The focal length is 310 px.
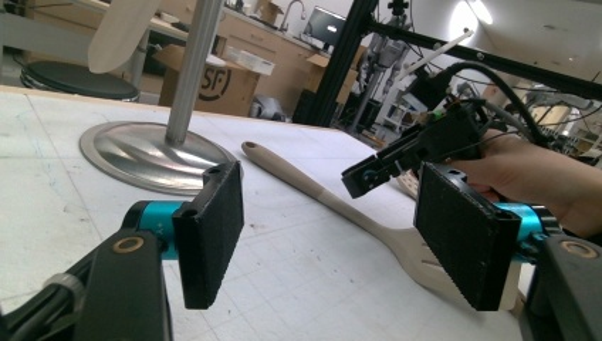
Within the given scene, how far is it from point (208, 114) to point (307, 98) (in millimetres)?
2705

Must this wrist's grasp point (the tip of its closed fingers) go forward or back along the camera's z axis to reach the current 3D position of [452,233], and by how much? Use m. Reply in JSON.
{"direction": "back", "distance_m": 0.031}

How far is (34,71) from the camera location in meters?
0.909

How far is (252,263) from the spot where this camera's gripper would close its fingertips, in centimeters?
12.3

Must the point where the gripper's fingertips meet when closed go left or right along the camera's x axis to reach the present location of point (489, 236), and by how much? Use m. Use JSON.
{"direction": "right", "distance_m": 0.032}

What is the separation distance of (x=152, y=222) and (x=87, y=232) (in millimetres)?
145

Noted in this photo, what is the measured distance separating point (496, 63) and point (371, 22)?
559 mm

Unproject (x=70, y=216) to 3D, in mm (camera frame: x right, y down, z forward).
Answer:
(-141, 28, 187)

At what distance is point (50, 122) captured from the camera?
0.276m

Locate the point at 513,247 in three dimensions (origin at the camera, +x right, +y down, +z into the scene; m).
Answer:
(0.046, 0.017, 0.067)

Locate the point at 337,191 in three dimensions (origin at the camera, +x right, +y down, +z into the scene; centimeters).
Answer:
(4.6, 2.7, 39.5)

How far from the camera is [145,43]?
169.7 cm

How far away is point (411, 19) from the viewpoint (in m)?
1.347

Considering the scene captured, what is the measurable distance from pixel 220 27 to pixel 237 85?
104.0 centimetres

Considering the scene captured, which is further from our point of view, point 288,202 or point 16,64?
point 16,64

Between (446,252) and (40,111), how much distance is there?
357mm

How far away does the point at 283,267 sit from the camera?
0.727 feet

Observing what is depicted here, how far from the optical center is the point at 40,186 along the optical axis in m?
0.200

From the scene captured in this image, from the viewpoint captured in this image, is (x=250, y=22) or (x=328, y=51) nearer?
(x=250, y=22)

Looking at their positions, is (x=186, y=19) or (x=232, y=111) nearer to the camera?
(x=232, y=111)

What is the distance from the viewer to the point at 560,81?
918mm

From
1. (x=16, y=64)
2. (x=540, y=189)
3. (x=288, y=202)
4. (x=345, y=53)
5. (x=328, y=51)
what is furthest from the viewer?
(x=328, y=51)

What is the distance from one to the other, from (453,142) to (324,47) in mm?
3593

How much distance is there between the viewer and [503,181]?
25.2 centimetres

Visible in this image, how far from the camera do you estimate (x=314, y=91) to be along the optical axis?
319.8 cm

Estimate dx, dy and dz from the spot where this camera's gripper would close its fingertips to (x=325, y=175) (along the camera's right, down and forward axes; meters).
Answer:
(0.025, 0.000, 0.318)

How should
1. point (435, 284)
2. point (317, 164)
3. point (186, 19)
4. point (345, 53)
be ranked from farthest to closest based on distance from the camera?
point (186, 19), point (345, 53), point (317, 164), point (435, 284)
